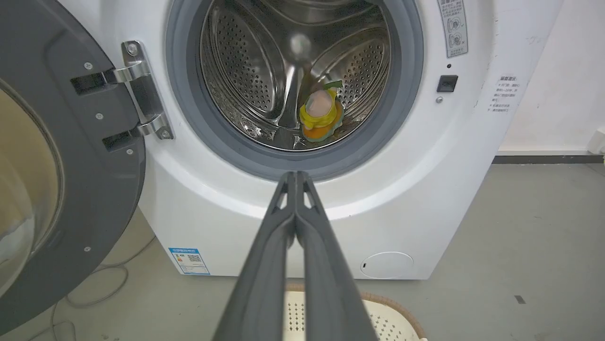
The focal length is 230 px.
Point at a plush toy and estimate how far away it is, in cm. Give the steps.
Pixel: (320, 115)
Edges: (299, 112), (342, 110)
Apparent span = sqrt((342 - 299)^2 + (112 - 110)^2) = 43 px
True span ≈ 12.2 cm
Distance from the camera = focal length * true span / apparent span = 230 * 12.2 / 43 = 65.3 cm
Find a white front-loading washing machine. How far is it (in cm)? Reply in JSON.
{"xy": [158, 88], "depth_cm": 32.4}
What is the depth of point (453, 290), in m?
0.55
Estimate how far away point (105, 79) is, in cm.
27.2
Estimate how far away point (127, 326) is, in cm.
50.8
